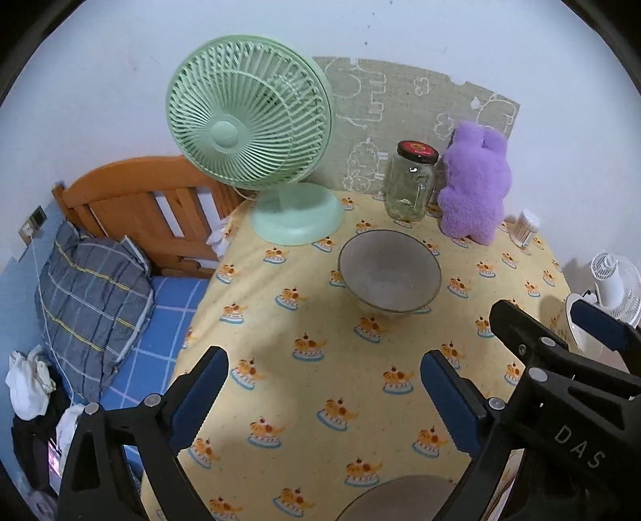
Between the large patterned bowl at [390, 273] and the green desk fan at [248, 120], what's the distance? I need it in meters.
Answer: 0.244
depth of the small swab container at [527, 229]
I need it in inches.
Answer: 14.7
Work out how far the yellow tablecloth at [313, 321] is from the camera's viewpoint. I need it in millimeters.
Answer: 318
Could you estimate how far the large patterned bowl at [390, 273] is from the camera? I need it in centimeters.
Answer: 30.7
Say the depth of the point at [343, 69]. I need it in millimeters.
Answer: 305
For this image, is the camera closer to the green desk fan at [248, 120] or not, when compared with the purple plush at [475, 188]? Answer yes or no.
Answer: yes
